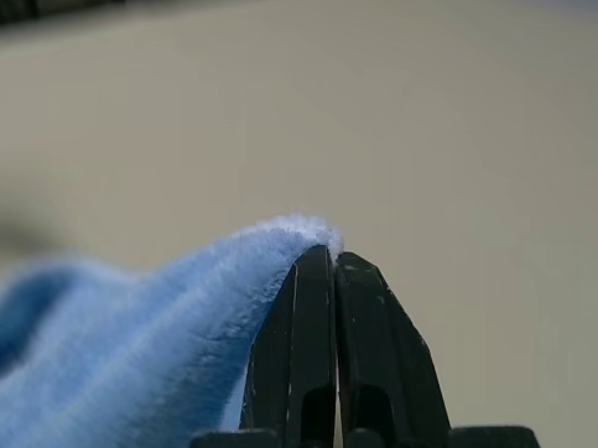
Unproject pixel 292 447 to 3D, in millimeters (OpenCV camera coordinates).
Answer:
(-1, 32, 70)

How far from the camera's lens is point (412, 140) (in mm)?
505

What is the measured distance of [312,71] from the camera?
24.38 inches

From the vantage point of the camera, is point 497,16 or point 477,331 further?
point 497,16

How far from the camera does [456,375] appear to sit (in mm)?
297

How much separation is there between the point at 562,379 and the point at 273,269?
0.251m

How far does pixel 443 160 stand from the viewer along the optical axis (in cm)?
48.2

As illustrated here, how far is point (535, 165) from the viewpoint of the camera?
48.9 centimetres

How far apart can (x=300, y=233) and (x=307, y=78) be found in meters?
0.500

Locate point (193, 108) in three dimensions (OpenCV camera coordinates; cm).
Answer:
(-11.5, -12.6, 52.4)

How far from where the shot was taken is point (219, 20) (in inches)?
29.40

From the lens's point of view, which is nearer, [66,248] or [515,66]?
[66,248]

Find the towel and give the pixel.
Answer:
[114, 387]

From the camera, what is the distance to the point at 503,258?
38.1 cm

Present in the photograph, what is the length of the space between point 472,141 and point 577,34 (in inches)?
17.67

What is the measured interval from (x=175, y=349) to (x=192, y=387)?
12 millimetres

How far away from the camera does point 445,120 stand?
0.544 m
